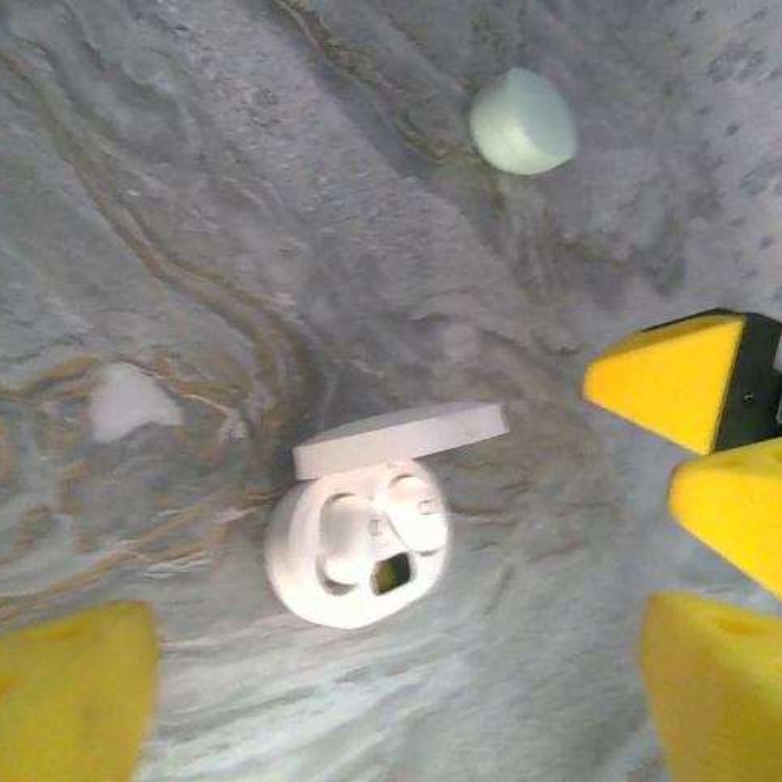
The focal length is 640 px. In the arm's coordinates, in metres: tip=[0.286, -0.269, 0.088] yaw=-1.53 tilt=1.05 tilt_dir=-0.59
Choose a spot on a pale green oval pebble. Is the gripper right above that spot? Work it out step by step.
Pale green oval pebble: pixel (523, 121)
Where the gripper would land: (157, 624)
Error right in the image ≈ 0.124 m
Error up in the image ≈ 0.199 m
Image right, in the arm's axes = (cos(yaw), sin(yaw)) = (cos(-1.53), sin(-1.53)) = (0.041, -0.999)
Image up, in the arm's axes = (-sin(yaw), cos(yaw)) = (0.999, 0.041)
Move = error right × image right + error up × image up = 0.124 × (0.041, -0.999) + 0.199 × (0.999, 0.041) = (0.204, -0.116) m
New position = tip + move = (0.286, -0.269) + (0.204, -0.116) = (0.490, -0.385) m
Length of the move = √(0.204² + (-0.116)²) = 0.235 m
Lined up (within 0.02 m)? 0.235 ≥ 0.02, so no
